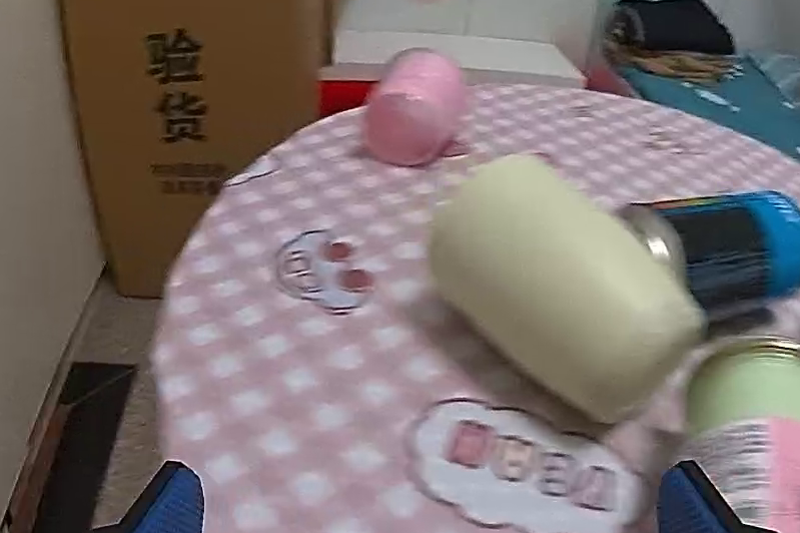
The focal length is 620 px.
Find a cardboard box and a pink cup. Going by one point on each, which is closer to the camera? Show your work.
Cardboard box: pixel (191, 2), depth ≈ 87.6 cm
Pink cup: pixel (415, 111), depth ≈ 37.8 cm
Compare the depths: 37.8 < 87.6
Answer: pink cup
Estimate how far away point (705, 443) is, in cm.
18.6
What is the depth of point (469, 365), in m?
0.272
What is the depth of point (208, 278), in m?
0.301
